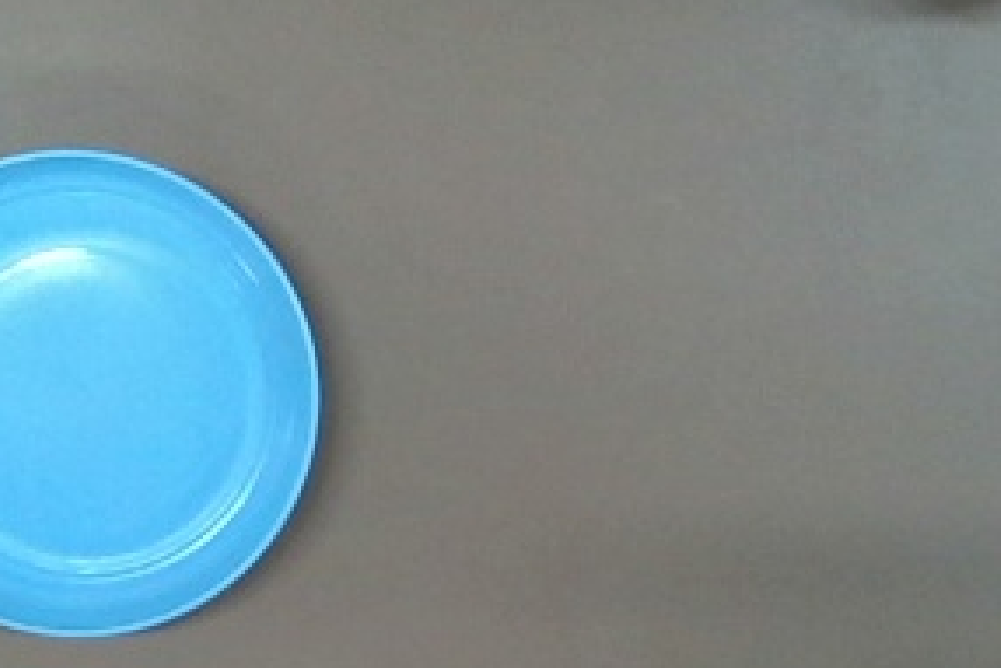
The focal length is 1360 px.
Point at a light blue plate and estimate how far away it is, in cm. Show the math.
Position in the image: (71, 372)
Edge pixels: (75, 152), (75, 634)
Apparent size = 634 − 152 = 482 px
Actual size ≈ 19.9 cm
Depth = focal length × actual size / apparent size = 1360 × 19.9 / 482 = 56.1 cm
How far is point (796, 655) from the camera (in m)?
0.588
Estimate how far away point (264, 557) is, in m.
0.580
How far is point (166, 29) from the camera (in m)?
0.555
